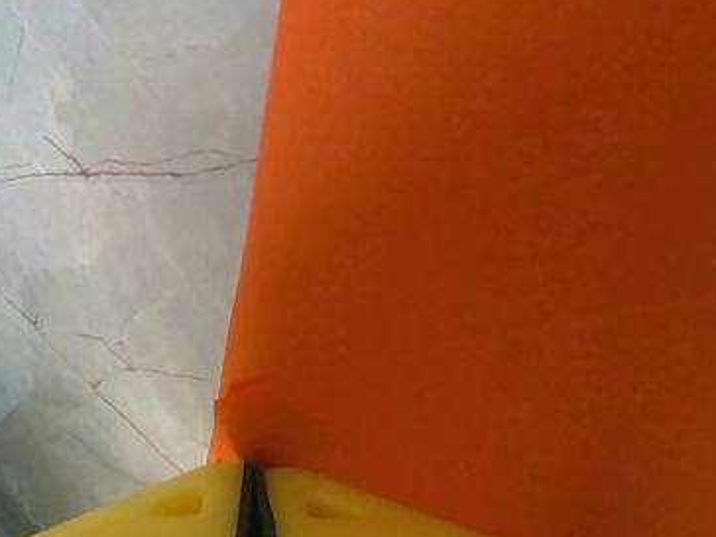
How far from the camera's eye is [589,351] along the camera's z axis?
5.8 cm

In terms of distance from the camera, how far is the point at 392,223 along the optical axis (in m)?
0.062

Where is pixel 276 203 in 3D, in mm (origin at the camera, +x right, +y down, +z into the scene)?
(-7, -6, 69)

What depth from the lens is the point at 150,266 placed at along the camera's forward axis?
0.290ft

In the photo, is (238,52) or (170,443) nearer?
(238,52)

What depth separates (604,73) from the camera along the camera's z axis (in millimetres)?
47

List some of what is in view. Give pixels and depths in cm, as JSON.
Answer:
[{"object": "paper", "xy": [571, 229], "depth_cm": 5.4}]

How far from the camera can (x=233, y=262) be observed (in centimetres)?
7.9

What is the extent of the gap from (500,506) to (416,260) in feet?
0.076

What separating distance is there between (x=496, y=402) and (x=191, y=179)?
36 mm

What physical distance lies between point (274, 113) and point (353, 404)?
0.094 ft

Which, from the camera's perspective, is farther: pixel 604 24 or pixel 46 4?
pixel 46 4

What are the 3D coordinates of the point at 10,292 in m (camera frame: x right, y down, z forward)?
(-0.055, 0.004, 0.117)

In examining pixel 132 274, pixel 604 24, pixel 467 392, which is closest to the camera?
pixel 604 24

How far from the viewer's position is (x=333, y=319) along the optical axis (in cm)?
7.1

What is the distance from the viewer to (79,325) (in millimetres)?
107

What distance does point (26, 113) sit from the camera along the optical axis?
3.53 inches

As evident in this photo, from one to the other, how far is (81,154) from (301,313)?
0.035 metres
